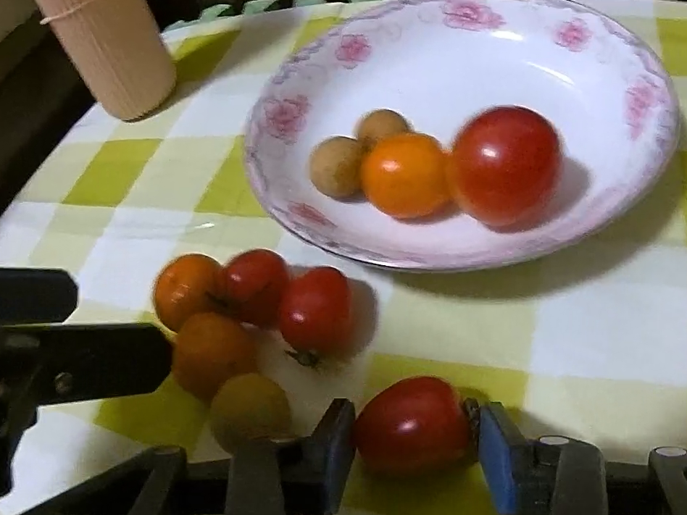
In the image, the plate located at (439, 58) is, relative to the glossy red tomato located at (314, 320), on the right.
toward the plate located at (439, 58), the camera-relative depth direction for the glossy red tomato located at (314, 320): farther
The vertical direction in the picture that takes the glossy red tomato located at (314, 320) to the plate located at (439, 58) is up.
